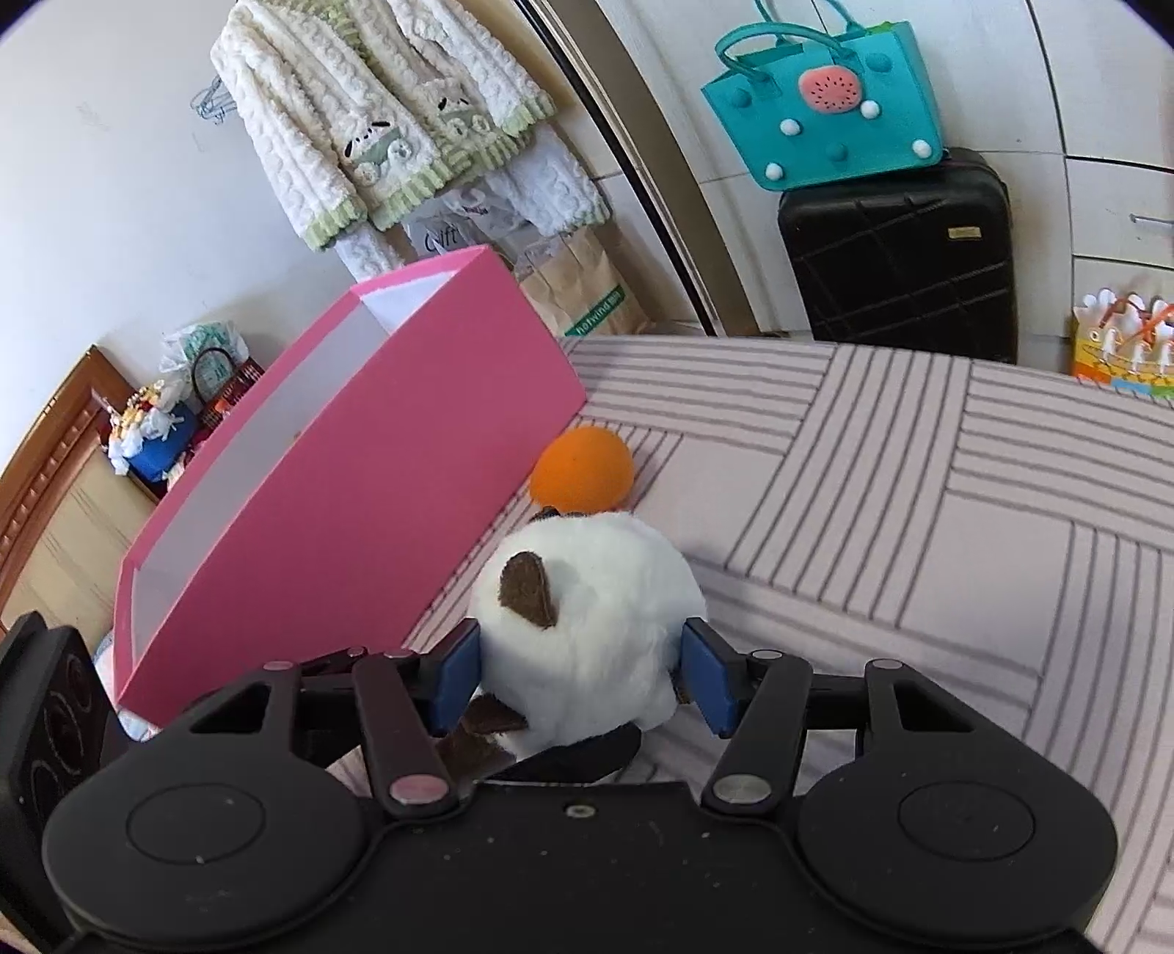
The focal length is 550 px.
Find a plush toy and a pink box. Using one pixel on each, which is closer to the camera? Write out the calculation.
Plush toy: at (580, 607), depth ≈ 13.7 cm
Pink box: at (328, 511), depth ≈ 22.7 cm
Comparison: 13.7 < 22.7
Answer: plush toy
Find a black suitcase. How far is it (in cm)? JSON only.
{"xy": [902, 260], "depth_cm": 60.8}
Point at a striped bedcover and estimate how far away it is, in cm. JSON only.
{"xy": [972, 521], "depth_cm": 16.2}
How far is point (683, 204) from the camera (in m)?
1.058
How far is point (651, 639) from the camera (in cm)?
13.8
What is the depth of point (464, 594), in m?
0.270
